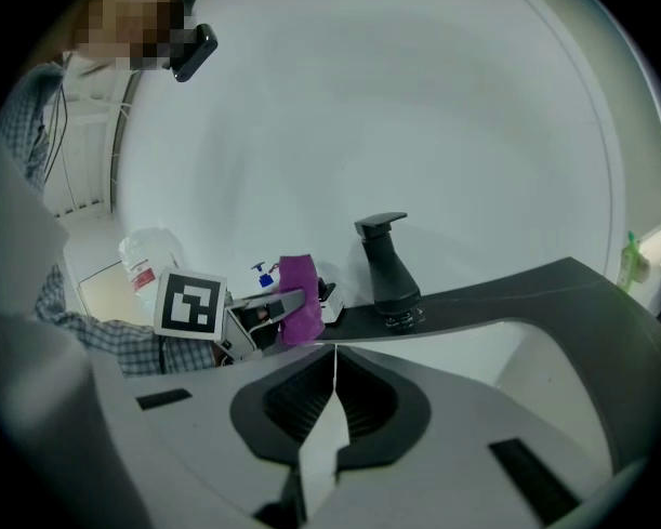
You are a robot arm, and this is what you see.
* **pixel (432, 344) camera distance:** 22.2 cm
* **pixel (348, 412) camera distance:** 8.3 cm
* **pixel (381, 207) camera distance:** 27.6 cm
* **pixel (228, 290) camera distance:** 55.2 cm
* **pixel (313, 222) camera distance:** 33.4 cm
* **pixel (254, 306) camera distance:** 17.9 cm
